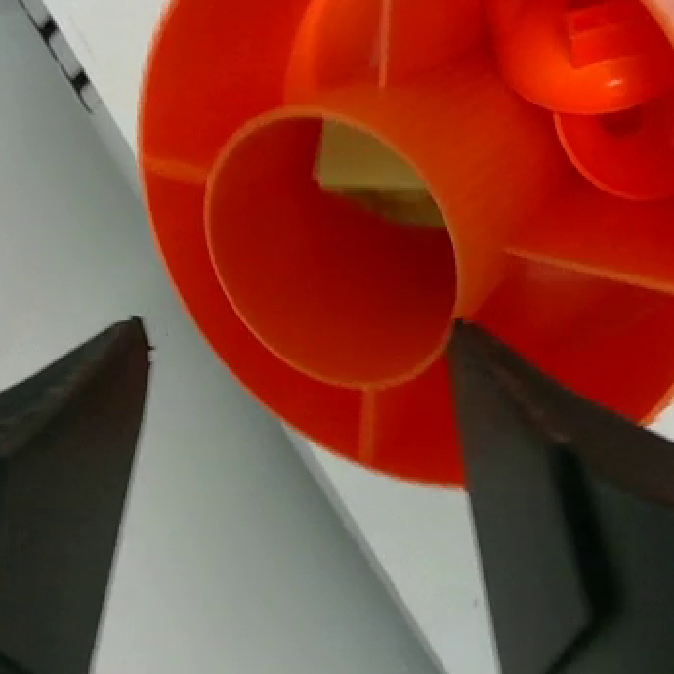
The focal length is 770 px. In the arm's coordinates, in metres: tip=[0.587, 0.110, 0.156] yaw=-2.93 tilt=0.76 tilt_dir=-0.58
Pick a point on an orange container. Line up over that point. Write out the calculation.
Orange container: pixel (514, 42)
Where the gripper would land: (530, 181)
Error right in the picture ≈ 0.015 m, after correcting for the viewing angle (in raw pixels, the point is left of the landing spot)
Error up in the picture ≈ 0.051 m
Picture right, in the arm's axes = (cos(yaw), sin(yaw)) = (cos(-2.93), sin(-2.93)) = (-0.978, -0.210)
Picture up, in the arm's axes = (-sin(yaw), cos(yaw)) = (0.210, -0.978)
Move = error right * picture right + error up * picture up = 0.015 * (-0.978, -0.210) + 0.051 * (0.210, -0.978) = (-0.004, -0.053) m
Goal = tip + move = (0.587, 0.110) + (-0.004, -0.053) = (0.583, 0.057) m
Distance to move = sqrt((-0.004)^2 + (-0.053)^2) = 0.053 m
Lined up before moving (within 0.02 m)? 0.053 >= 0.02, so no
